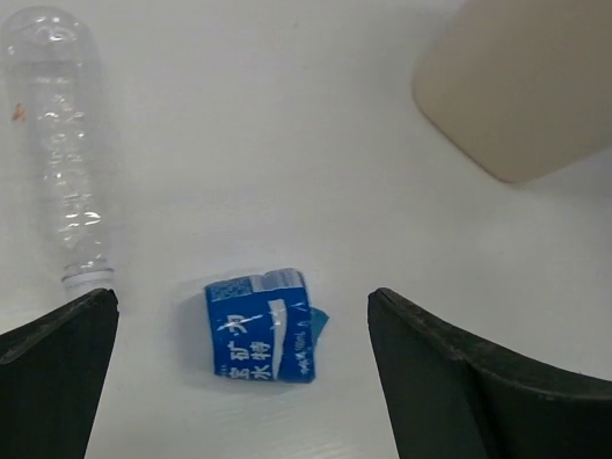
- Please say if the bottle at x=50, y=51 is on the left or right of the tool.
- Left
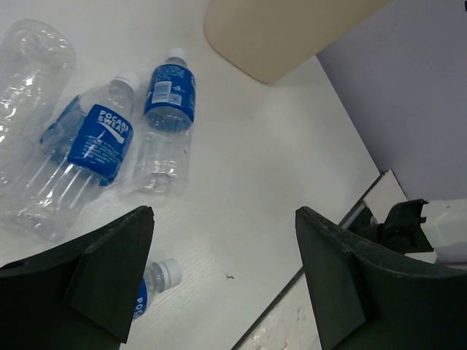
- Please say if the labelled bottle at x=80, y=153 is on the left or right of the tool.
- Left
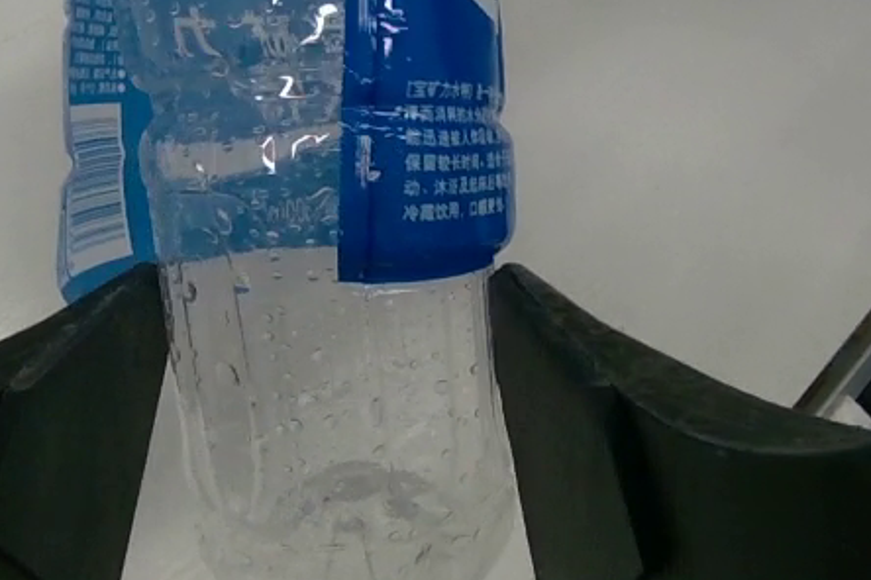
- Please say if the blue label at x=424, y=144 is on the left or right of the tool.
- Right
